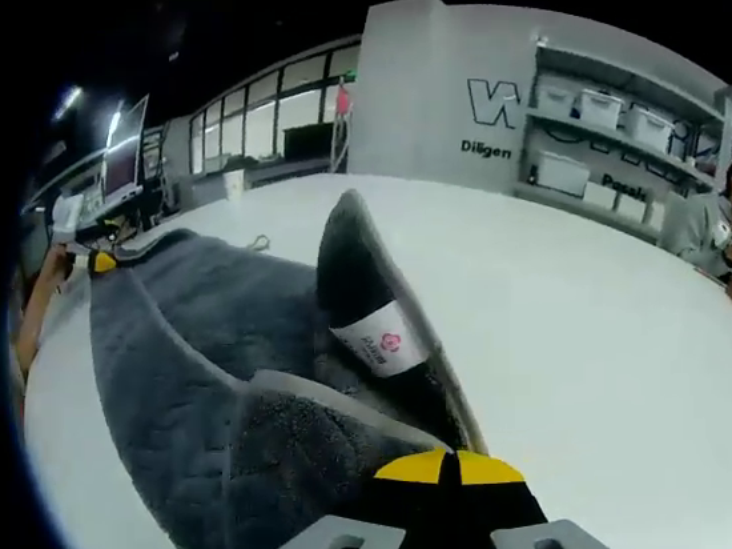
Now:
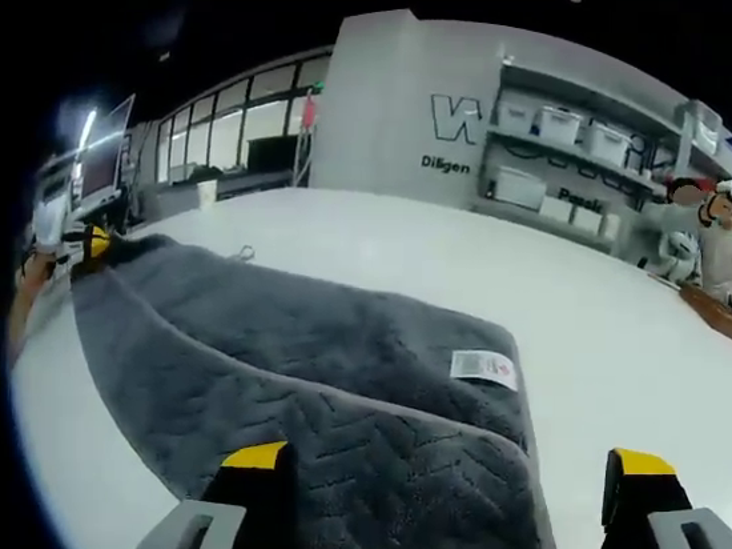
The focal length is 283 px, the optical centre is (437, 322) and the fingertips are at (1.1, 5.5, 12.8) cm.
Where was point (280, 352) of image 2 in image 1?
[265, 352]
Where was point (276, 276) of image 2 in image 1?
[283, 267]
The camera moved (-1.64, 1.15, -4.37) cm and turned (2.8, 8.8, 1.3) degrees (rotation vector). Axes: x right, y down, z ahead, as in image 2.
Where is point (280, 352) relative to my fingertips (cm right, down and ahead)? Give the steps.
In image 1: (265, 352)
Lens distortion: noticeable, but triangulation still works here
Without the rotation = (265, 352) rotated by (-2.8, -8.8, -1.3) degrees = (198, 375)
Parallax in x = 198 - 280 = -82 px
Pixels from centre = 198 - 437 = -239 px
Depth = (focal length * move right - pixels from centre * move ahead) / parallax = (283 * (-1.64) - (-239) * (-4.37)) / (-82) = (-464.12 - 1044.43) / (-82) = -1508.55 / (-82) = 18.4 cm
Right of the camera: about -11.7 cm
Down from the camera: about 2.2 cm
From the fingertips = (right, down, depth) - fingertips = (-11.7, 2.2, 18.4) - (1.1, 5.5, 12.8) = (-12.8, -3.3, 5.6) cm
Between the fingers? no
